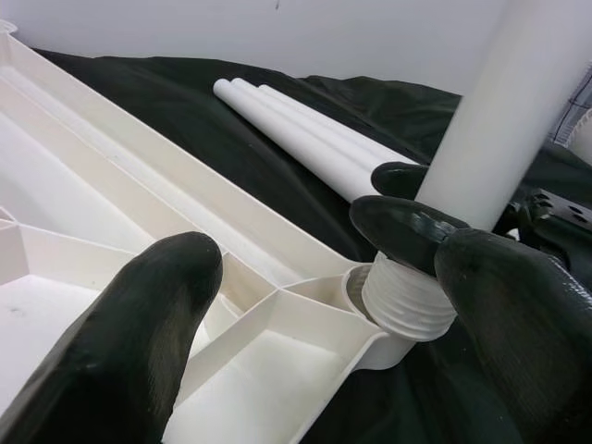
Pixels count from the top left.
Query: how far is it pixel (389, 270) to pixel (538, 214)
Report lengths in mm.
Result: ~68 millimetres
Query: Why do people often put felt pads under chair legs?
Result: Felt pads help keep the chair from scratching the floor and make it quieter to move.
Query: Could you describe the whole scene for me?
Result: Black gripper fingers hold a white tube upright, with its ridged end at the round corner opening of a ribbed white plastic panel. More white tubes lie side by side on dark, wrinkled fabric behind it. A plain pale wall fills the background.
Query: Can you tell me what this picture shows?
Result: A gripper with black fingers is holding a white tube with a threaded end at the corner of a white plastic panel.
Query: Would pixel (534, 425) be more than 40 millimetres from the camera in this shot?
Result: yes
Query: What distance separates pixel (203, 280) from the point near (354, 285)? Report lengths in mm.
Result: ~145 millimetres
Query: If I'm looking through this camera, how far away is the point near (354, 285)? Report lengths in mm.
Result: ~218 millimetres
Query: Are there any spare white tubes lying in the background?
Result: Yes, a few white tubes are lying next to each other on the dark fabric.
